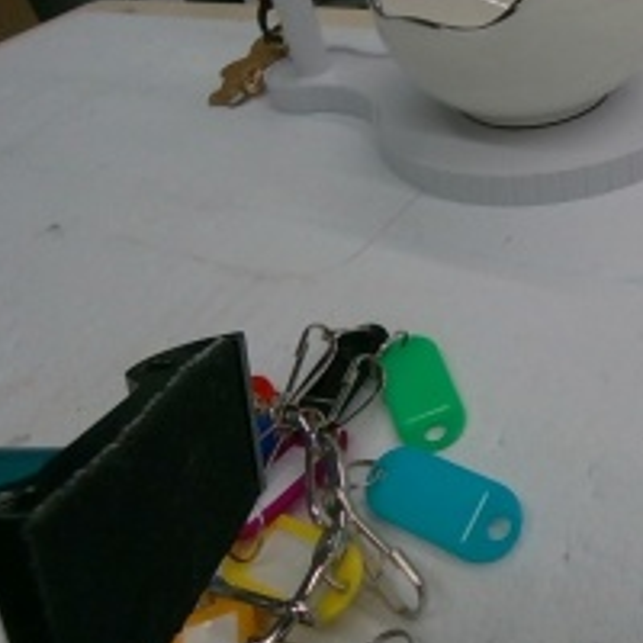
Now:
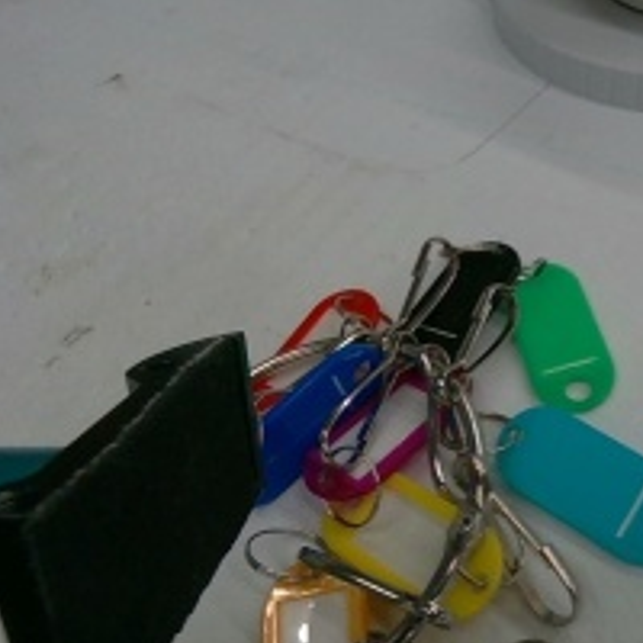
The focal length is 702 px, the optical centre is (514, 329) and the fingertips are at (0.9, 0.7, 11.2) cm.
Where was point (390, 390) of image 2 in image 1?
[278, 451]
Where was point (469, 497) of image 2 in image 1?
[334, 522]
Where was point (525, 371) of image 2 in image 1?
[393, 423]
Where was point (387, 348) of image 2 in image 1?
[273, 417]
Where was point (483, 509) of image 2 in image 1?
[345, 528]
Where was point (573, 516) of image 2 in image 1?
[428, 530]
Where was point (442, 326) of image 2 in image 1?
[322, 395]
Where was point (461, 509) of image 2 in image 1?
[326, 530]
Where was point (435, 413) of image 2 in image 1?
[312, 462]
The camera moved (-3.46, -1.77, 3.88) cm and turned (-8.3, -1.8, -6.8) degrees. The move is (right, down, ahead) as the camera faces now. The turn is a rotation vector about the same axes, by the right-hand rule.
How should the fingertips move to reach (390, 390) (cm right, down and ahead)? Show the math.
Match in image 1: (278, 451)
Lens distortion: small
With the camera's turn undone = (278, 451) rotated by (8.3, 1.8, 6.8) degrees = (298, 321)
Shift in x = 298 - 390 = -92 px
Pixels from centre = 298 - 514 = -216 px
Depth = (focal length * move right - pixels from centre * move ahead) / shift = (702 * (-3.46) - (-216) * 3.88) / (-92) = (-2428.92 - (-838.08)) / (-92) = -1590.84 / (-92) = 17.3 cm
Right of the camera = (x - centre x) * depth / focal length = (390 - 514) * 17.3 / 702 = -3.1 cm
Down from the camera = (y - centre y) * depth / focal length = (390 - 329) * 17.3 / 702 = 1.5 cm
From the fingertips = (right, down, depth) - fingertips = (-3.1, 1.5, 17.3) - (0.9, 0.7, 11.2) = (-4.0, 0.8, 6.1) cm
Would closing now pinch that exact spot? no
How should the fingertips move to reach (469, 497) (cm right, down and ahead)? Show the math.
Match in image 1: (334, 522)
Lens distortion: small
With the camera's turn undone = (334, 522) rotated by (8.3, 1.8, 6.8) degrees = (347, 395)
Shift in x = 347 - 469 = -122 px
Pixels from centre = 347 - 514 = -167 px
Depth = (focal length * move right - pixels from centre * move ahead) / shift = (702 * (-3.46) - (-167) * 3.88) / (-122) = (-2428.92 - (-647.96)) / (-122) = -1780.96 / (-122) = 14.6 cm
Right of the camera = (x - centre x) * depth / focal length = (469 - 514) * 14.6 / 702 = -0.9 cm
Down from the camera = (y - centre y) * depth / focal length = (497 - 329) * 14.6 / 702 = 3.5 cm
From the fingertips = (right, down, depth) - fingertips = (-0.9, 3.5, 14.6) - (0.9, 0.7, 11.2) = (-1.8, 2.8, 3.4) cm
Would closing now pinch that exact spot? no
